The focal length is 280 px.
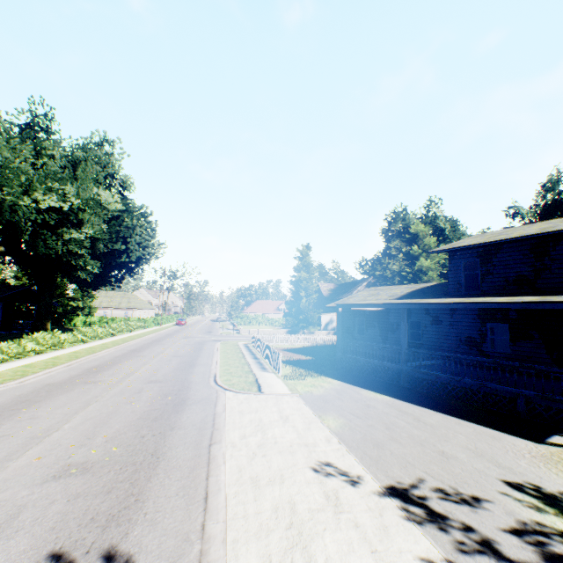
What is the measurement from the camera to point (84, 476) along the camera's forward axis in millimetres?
5973

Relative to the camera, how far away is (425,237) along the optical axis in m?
36.1

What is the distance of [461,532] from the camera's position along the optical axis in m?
4.81

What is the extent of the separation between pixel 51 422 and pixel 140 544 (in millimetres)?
6545

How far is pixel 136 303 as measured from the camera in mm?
78375

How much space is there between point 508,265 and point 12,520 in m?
20.9

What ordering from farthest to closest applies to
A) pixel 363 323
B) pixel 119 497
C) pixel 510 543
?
pixel 363 323, pixel 119 497, pixel 510 543

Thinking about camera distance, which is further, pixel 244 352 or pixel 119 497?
pixel 244 352

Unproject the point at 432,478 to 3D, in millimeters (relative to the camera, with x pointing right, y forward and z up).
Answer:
(3442, 6422, -4485)

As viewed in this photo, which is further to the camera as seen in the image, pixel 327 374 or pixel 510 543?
pixel 327 374

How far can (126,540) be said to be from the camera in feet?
14.3

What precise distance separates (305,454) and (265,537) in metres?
2.84

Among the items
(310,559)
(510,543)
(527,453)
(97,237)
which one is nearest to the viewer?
(310,559)

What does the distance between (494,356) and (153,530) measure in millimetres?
17970

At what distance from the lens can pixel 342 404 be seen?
1152 cm

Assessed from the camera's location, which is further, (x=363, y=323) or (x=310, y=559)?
(x=363, y=323)

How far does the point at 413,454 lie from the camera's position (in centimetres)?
751

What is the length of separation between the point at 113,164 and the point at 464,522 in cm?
4063

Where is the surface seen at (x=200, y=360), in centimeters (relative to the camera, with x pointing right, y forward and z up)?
(-591, 2045, -572)

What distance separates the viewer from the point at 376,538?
4.55m

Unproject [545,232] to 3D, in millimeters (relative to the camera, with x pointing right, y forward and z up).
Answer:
(12611, 13430, 2329)

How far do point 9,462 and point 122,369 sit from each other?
34.9ft

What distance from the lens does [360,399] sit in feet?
40.1
